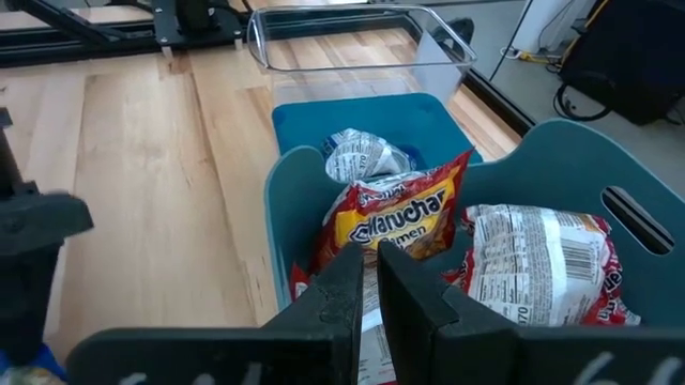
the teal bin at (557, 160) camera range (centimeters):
30
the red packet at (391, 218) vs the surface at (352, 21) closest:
red packet at (391, 218)
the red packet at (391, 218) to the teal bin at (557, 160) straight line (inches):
6
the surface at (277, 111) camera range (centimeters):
35
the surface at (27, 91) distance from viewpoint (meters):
0.44
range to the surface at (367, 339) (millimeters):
223
